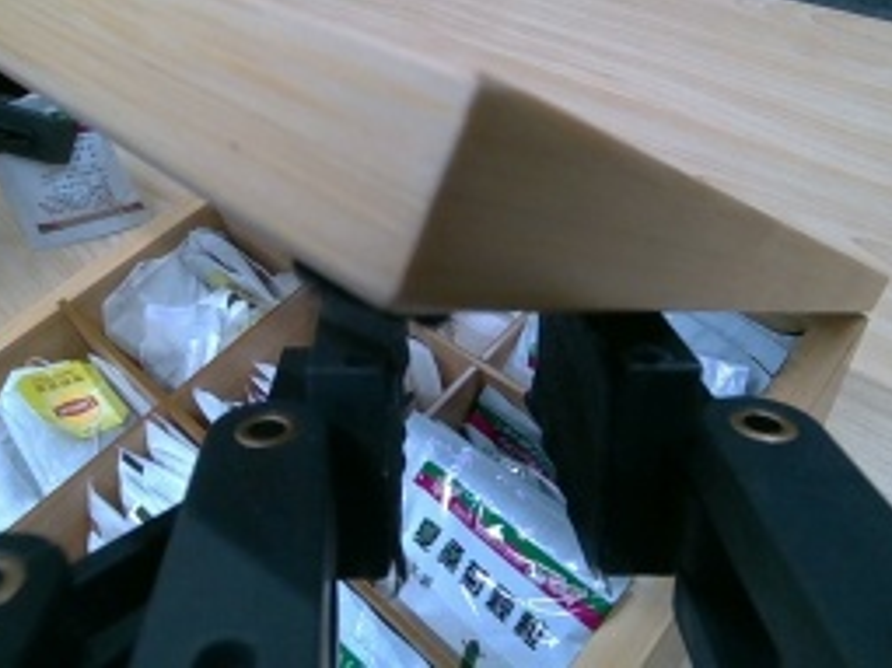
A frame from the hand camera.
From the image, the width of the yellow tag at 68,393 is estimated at 2.2 cm.
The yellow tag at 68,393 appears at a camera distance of 25.7 cm.
